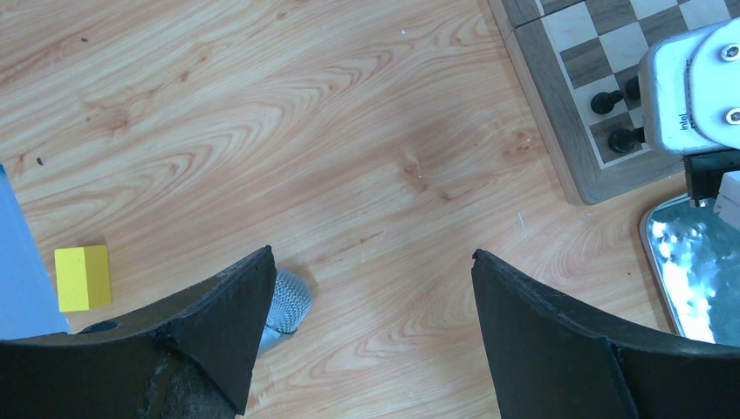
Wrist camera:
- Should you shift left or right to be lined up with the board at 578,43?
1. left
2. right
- 2. right
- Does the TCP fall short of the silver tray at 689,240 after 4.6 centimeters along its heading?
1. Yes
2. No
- 1. Yes
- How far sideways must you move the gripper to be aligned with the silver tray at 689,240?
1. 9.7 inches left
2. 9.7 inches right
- 2. 9.7 inches right
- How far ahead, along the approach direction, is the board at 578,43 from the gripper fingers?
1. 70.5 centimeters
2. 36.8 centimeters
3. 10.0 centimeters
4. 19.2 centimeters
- 4. 19.2 centimeters
